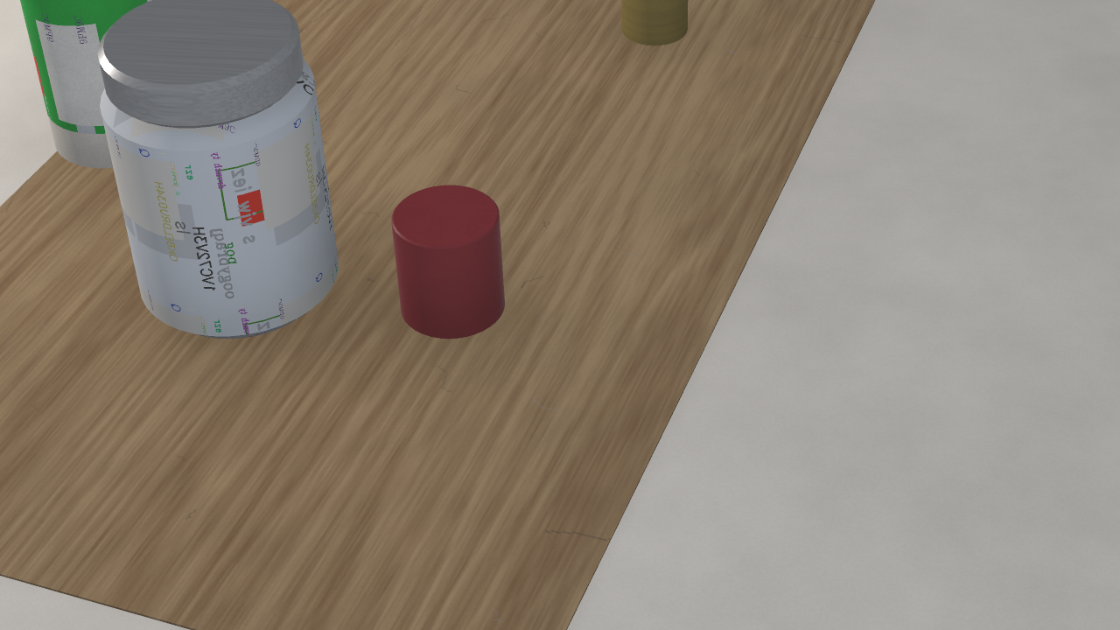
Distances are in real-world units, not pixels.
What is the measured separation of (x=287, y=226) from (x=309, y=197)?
0.012m

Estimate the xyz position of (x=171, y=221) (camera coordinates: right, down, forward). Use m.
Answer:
(-0.118, -0.028, 0.571)

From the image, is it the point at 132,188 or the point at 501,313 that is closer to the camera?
the point at 132,188

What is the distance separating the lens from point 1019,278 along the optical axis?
0.618 m

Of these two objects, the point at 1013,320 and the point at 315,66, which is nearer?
the point at 1013,320

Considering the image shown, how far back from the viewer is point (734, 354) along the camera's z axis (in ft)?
1.944

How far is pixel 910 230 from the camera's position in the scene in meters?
0.641

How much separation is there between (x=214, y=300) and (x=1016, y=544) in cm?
25.4

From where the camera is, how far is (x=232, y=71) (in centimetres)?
54.8

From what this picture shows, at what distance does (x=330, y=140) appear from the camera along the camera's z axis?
694 mm

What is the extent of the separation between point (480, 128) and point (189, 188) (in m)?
0.162

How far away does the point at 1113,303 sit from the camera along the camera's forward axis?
60.7cm

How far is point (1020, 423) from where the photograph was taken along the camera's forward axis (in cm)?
56.4

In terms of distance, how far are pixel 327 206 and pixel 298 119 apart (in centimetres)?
4.3

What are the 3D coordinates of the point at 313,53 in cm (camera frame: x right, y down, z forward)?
(-9.8, -10.4, 74.3)

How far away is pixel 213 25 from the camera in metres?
0.569

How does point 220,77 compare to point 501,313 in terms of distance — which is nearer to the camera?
point 220,77
